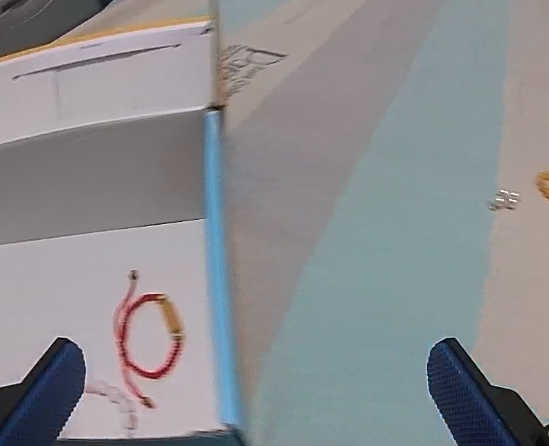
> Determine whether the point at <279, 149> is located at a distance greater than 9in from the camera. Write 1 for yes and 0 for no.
1
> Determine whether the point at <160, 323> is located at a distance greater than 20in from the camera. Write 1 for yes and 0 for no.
0
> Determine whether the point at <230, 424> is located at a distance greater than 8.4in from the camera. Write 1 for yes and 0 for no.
0
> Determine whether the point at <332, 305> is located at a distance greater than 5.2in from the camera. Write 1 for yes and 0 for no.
1
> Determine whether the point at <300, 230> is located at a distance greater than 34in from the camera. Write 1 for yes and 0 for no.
0
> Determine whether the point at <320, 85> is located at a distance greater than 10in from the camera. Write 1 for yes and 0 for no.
1
